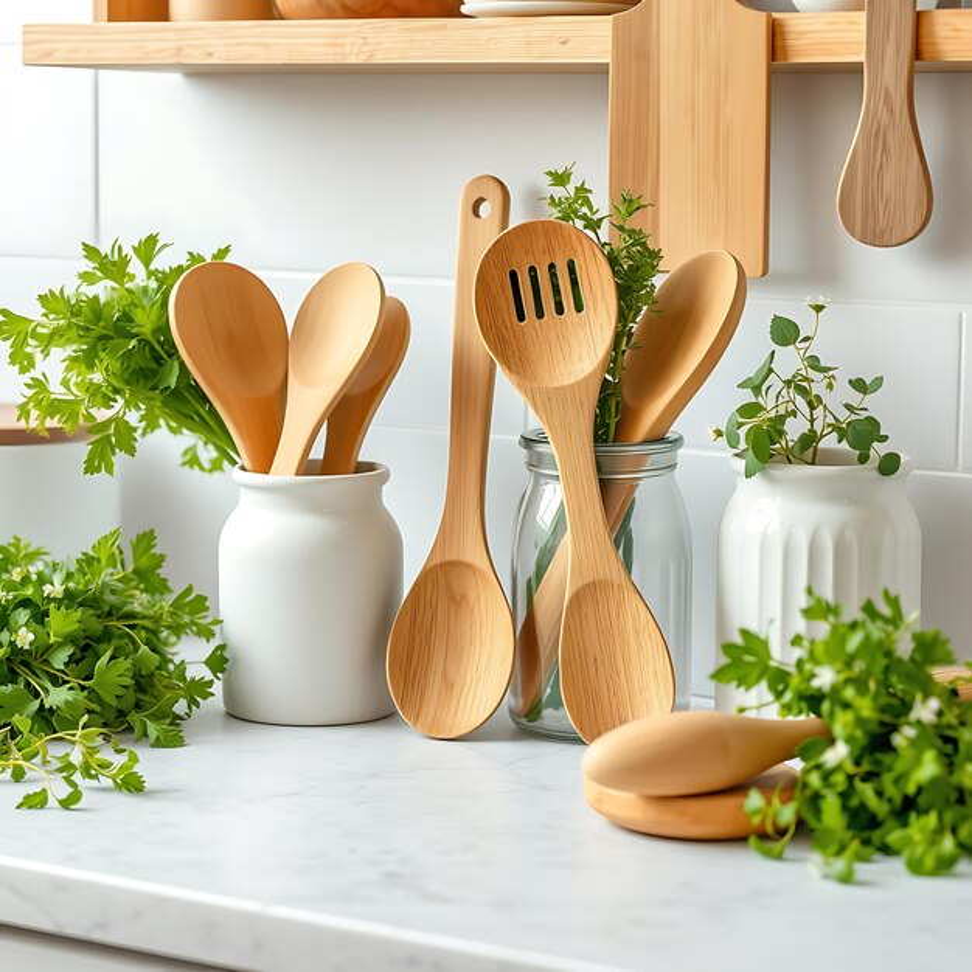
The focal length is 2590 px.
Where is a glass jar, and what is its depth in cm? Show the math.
Location: (637, 547)
Opposite edges: (534, 733), (643, 444)
Size in the image = √((643 − 534)² + (733 − 444)²) = 309 px
Real size ≈ 16.5 cm
Distance from the camera = focal length × real size ÷ size in the image = 2590 × 16.5 ÷ 309 = 138.3 cm
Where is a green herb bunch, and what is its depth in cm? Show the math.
Location: (623, 266)
Opposite edges: (570, 166), (614, 440)
Size in the image = √((614 − 570)² + (440 − 166)²) = 278 px
Real size ≈ 14.5 cm
Distance from the camera = focal length × real size ÷ size in the image = 2590 × 14.5 ÷ 278 = 135.1 cm
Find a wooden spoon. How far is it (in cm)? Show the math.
Location: (458, 562)
Opposite edges: (444, 735), (486, 176)
Size in the image = √((486 − 444)² + (735 − 176)²) = 561 px
Real size ≈ 30.3 cm
Distance from the camera = focal length × real size ÷ size in the image = 2590 × 30.3 ÷ 561 = 139.9 cm
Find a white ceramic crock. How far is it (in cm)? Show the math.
Location: (309, 597)
Opposite edges: (303, 724), (315, 475)
Size in the image = √((315 − 303)² + (724 − 475)²) = 249 px
Real size ≈ 13.5 cm
Distance from the camera = focal length × real size ÷ size in the image = 2590 × 13.5 ÷ 249 = 140.4 cm
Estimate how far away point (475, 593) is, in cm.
139.7
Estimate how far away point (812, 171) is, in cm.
142.5
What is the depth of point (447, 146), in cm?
152.7
